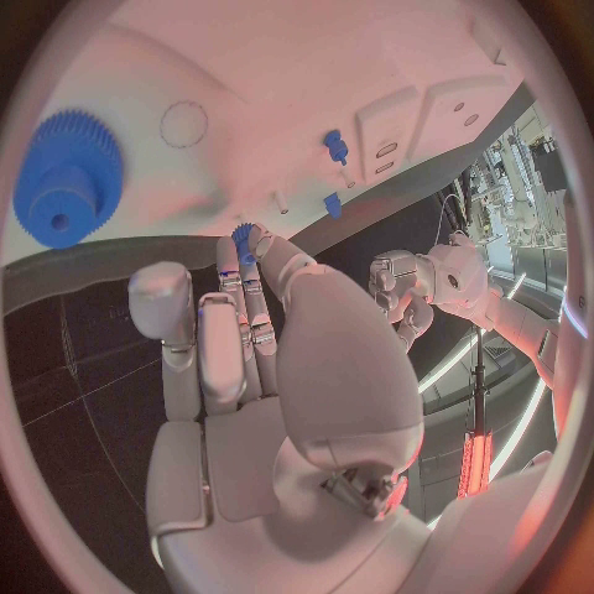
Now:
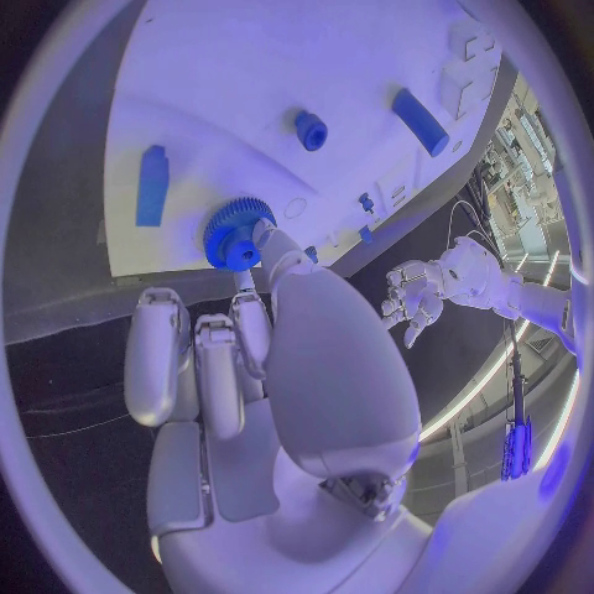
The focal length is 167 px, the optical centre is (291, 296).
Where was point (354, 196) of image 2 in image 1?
[318, 130]
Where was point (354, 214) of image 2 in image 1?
[316, 165]
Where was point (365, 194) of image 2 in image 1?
[336, 132]
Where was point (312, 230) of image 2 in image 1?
[242, 179]
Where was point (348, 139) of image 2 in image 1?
out of view
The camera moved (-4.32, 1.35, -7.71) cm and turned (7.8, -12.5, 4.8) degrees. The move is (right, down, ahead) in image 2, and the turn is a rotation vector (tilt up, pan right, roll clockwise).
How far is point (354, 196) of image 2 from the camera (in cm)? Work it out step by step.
Same point in image 1: (318, 130)
Lens distortion: too large to triangulate
Estimated depth ≈ 17.7 cm
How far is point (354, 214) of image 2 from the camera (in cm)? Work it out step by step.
Same point in image 1: (316, 165)
Lens distortion: too large to triangulate
Estimated depth ≈ 22.1 cm
